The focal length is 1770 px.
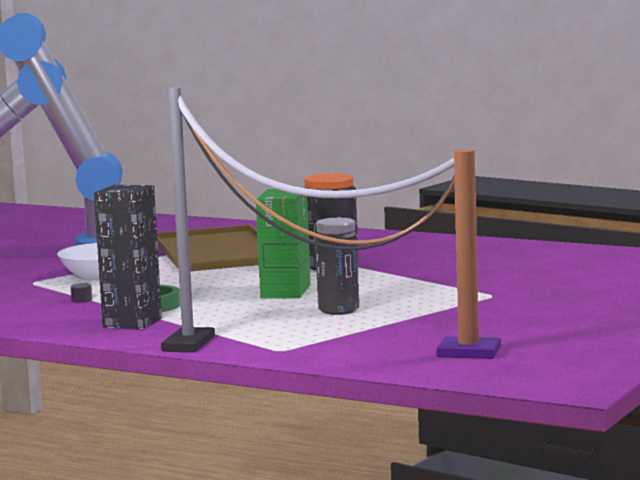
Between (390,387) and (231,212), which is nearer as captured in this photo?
(390,387)

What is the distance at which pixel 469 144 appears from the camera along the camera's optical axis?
5.708m

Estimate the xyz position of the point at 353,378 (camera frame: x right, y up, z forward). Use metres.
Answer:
(0.044, -0.181, 2.320)

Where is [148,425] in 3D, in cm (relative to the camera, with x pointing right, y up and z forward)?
(-46.7, -50.5, 482.1)

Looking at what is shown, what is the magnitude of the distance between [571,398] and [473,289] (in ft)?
0.850

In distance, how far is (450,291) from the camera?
2.779 metres

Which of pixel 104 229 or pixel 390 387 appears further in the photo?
pixel 104 229

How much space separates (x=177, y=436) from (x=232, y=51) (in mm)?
1410

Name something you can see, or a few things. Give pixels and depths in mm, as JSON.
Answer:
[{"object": "box", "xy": [282, 249], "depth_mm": 2760}]

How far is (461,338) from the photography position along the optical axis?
2409 millimetres

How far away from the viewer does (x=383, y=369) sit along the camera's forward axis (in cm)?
235.7

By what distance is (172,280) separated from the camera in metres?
2.935

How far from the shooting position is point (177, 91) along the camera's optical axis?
2446 millimetres

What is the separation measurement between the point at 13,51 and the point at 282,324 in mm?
786

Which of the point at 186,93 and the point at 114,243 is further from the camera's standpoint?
the point at 186,93

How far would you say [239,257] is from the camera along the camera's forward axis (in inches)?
121.23

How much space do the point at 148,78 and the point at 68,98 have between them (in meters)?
2.480

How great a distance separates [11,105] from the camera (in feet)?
10.154
